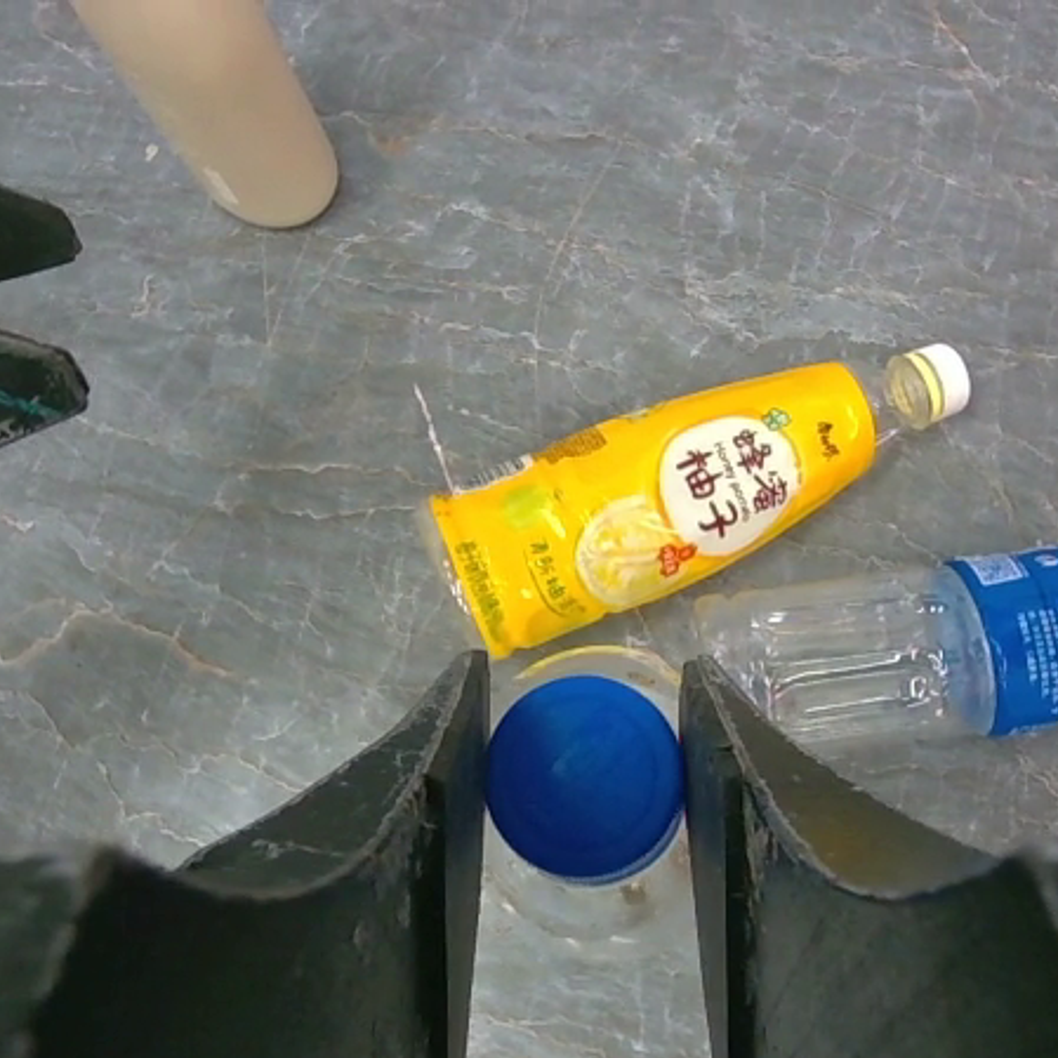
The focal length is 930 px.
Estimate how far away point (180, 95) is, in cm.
36.3
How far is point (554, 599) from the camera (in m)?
0.329
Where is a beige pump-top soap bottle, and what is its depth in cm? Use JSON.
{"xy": [203, 64], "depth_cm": 35.2}
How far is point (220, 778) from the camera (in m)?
0.375
